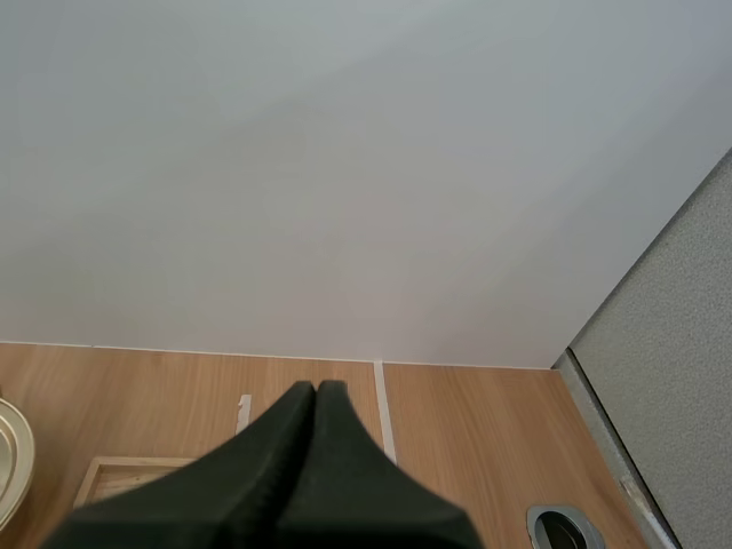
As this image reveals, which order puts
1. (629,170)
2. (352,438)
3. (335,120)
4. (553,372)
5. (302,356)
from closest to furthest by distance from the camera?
(352,438) < (335,120) < (629,170) < (302,356) < (553,372)

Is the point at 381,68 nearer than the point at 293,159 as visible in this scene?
Yes

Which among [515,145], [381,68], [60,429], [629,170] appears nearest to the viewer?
[381,68]

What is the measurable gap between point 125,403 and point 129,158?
272 mm

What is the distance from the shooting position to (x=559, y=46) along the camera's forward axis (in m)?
0.335

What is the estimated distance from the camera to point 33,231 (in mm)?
411

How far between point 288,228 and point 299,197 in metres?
0.037

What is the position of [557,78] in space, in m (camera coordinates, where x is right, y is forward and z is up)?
(0.151, 0.352, 0.161)

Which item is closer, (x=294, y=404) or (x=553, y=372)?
(x=294, y=404)

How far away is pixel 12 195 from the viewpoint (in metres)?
0.383

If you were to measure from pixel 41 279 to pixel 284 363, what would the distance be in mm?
276

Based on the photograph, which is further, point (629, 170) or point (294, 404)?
point (629, 170)

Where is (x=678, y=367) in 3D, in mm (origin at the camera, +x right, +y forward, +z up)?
(325, 460, -93)

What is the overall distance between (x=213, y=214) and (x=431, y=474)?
0.356 meters

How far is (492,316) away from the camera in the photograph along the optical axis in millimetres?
547

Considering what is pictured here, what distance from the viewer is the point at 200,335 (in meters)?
0.530

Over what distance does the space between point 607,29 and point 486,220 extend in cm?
18.3

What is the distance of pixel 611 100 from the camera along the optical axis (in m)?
0.368

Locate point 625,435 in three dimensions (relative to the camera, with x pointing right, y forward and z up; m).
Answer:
(0.307, 0.527, -0.187)

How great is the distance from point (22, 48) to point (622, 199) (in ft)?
1.708

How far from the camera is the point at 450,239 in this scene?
0.458 meters

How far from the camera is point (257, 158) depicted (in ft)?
1.240

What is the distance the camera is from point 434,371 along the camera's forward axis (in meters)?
0.597
